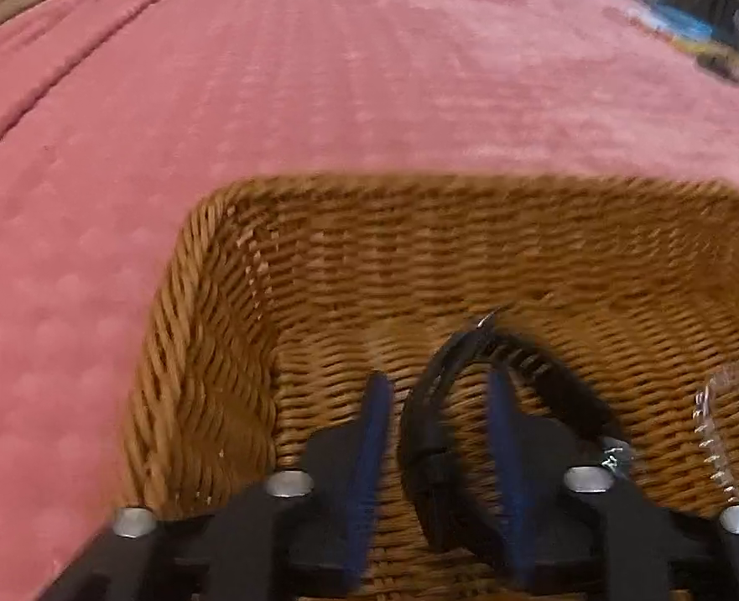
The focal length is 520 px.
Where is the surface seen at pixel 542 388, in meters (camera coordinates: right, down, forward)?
(0.052, 0.027, 0.150)

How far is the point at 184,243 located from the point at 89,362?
86 millimetres

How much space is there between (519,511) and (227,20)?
0.700 meters

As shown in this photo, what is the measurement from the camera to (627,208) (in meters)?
0.214

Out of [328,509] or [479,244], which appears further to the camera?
[479,244]

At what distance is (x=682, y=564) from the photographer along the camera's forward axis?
2.41 inches

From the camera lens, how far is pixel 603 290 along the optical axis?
22.7cm

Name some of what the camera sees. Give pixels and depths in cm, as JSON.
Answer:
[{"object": "wicker basket", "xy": [289, 290], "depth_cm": 21.3}, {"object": "black watch", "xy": [442, 457], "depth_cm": 12.6}]

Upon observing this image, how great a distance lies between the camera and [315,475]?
0.091m

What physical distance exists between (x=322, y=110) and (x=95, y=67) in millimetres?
308

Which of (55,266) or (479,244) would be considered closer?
(479,244)

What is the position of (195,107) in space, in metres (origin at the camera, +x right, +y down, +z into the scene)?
(-0.150, -0.157, 0.394)

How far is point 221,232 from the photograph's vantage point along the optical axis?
18.3 cm

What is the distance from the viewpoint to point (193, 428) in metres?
0.131

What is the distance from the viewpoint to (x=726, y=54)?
2.271ft

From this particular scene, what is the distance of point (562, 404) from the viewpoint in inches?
5.68

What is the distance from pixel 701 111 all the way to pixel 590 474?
1.824 feet

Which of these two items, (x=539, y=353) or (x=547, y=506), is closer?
(x=547, y=506)
